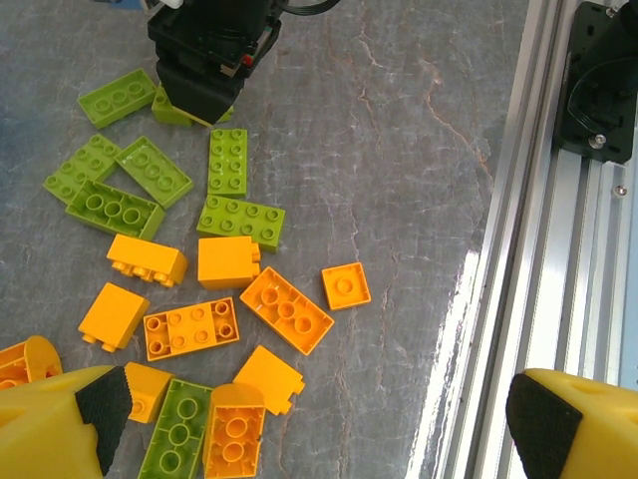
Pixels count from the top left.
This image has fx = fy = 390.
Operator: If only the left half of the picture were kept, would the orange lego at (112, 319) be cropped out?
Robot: no
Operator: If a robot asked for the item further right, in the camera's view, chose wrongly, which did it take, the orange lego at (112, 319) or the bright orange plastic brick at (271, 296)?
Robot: the orange lego
